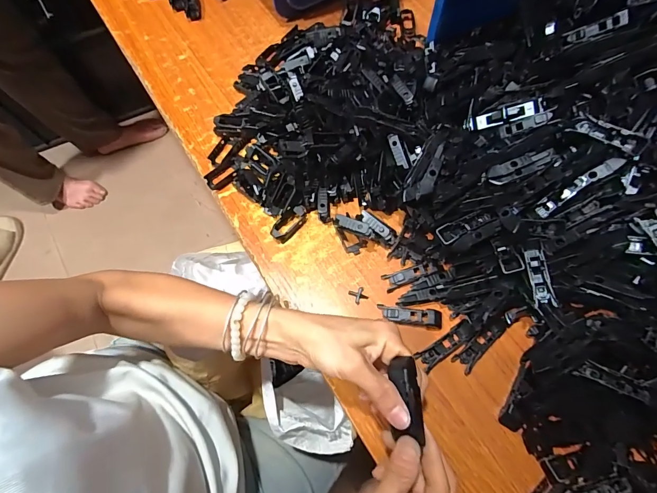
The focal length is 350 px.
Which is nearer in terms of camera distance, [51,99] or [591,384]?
[591,384]

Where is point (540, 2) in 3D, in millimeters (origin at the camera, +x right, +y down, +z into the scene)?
(250, -287, 415)

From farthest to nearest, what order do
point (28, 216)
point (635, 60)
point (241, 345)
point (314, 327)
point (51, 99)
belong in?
1. point (28, 216)
2. point (51, 99)
3. point (635, 60)
4. point (241, 345)
5. point (314, 327)

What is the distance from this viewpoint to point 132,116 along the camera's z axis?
1.219m

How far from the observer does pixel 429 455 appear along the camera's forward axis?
0.257m

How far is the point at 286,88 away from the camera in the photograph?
460 mm

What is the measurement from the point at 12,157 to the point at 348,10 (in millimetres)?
985

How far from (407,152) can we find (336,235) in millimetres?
129

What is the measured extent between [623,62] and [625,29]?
43 millimetres

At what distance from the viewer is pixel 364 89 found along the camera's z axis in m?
0.428

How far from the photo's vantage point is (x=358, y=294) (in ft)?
1.298

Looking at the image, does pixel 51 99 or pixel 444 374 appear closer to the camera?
pixel 444 374

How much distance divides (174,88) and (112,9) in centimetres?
22.6

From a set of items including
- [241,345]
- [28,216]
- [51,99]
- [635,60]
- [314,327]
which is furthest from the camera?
[28,216]

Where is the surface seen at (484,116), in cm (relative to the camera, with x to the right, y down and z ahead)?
(19.1, -15.9, 43.0)

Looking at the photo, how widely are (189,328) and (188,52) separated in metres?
0.453

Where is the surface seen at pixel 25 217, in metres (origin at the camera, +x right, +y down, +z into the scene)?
(-0.949, -0.090, 1.103)

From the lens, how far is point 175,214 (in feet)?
3.738

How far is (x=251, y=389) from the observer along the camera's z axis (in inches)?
20.44

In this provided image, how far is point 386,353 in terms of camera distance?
279mm

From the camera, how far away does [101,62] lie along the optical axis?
100.8 centimetres

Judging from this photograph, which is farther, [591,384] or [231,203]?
[231,203]

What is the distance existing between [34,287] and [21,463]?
0.150m
